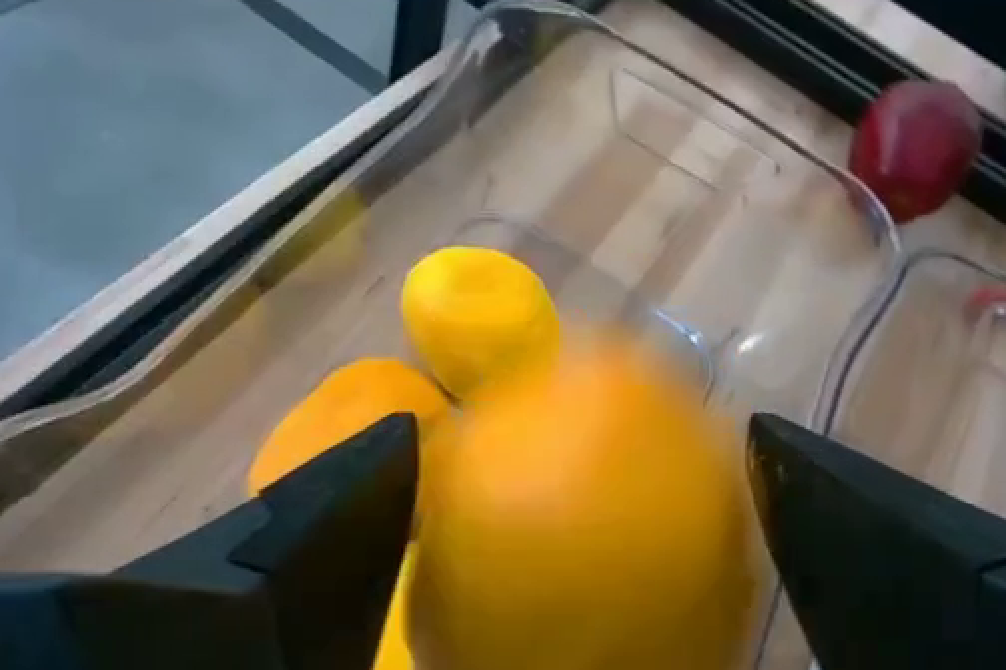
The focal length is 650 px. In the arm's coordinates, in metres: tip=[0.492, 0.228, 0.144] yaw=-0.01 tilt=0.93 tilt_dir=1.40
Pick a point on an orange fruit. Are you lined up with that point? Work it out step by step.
Orange fruit: at (591, 497)
Going straight down, the gripper lands at: (474, 601)
Offset right in the picture ≈ -0.004 m
Offset up in the picture ≈ -0.013 m (as if seen from straight overhead; perspective puts the point's pixel above the landing spot)
Picture right, in the arm's axes = (cos(yaw), sin(yaw)) = (cos(-0.01), sin(-0.01)) = (1.000, -0.010)
Picture up, in the arm's axes = (-sin(yaw), cos(yaw)) = (0.010, 1.000)
Move = offset right · picture right + offset up · picture up = -0.004 · (1.000, -0.010) + (-0.013) · (0.010, 1.000) = (-0.004, -0.013) m
Goal = tip + move = (0.492, 0.228) + (-0.004, -0.013) = (0.488, 0.215) m
Length of the move = √((-0.004)² + (-0.013)²) = 0.014 m
Lined up (within 0.02 m)? 0.014 < 0.02, so yes
